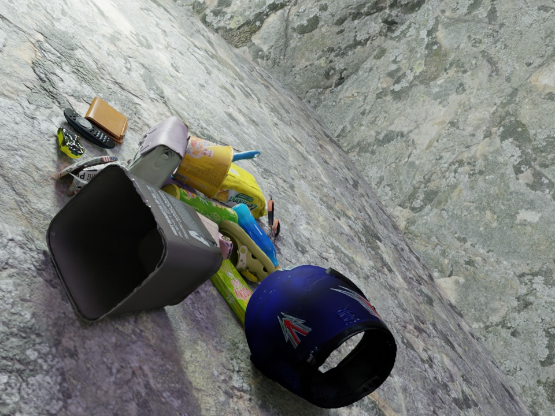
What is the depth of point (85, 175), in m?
1.01
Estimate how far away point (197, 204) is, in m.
1.22
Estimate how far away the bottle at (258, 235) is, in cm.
137.6
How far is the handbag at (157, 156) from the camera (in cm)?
121.8
